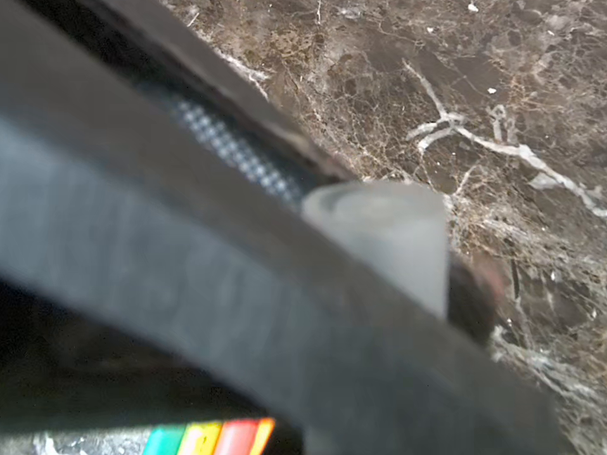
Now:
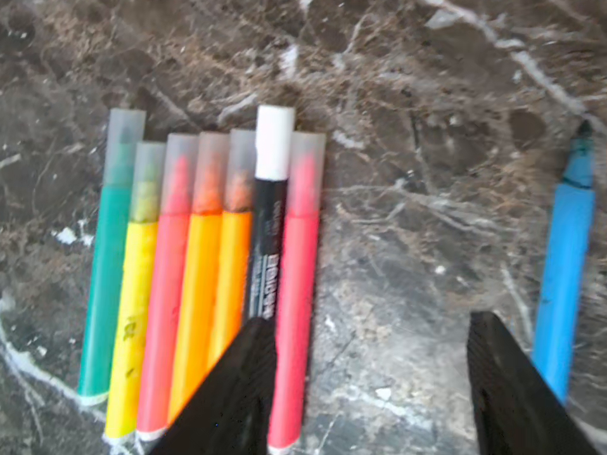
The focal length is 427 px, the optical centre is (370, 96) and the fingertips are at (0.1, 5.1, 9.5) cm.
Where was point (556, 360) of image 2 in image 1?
out of view
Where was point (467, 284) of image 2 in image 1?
out of view
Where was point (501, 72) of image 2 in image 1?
[599, 238]
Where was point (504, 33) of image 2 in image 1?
[601, 203]
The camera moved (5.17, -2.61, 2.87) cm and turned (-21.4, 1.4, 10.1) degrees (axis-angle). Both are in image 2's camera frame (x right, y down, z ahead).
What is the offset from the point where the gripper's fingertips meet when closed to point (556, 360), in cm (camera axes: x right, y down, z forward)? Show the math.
Same point in image 1: out of view, so can't triangulate
Depth by eye ≈ 16.8 cm
Right of the camera ≈ 7.4 cm
Down from the camera ≈ 9.7 cm
From the fingertips = (right, down, depth) - fingertips = (7.4, 9.7, 16.8) - (0.1, 5.1, 9.5) = (7.3, 4.6, 7.3) cm
Between the fingers? no
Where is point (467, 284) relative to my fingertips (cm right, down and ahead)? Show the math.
Same point in image 1: out of view, so can't triangulate
Depth by eye ≈ 18.8 cm
Right of the camera ≈ 4.3 cm
Down from the camera ≈ 7.7 cm
From the fingertips = (right, down, depth) - fingertips = (4.3, 7.7, 18.8) - (0.1, 5.1, 9.5) = (4.2, 2.6, 9.3) cm
Between the fingers? no
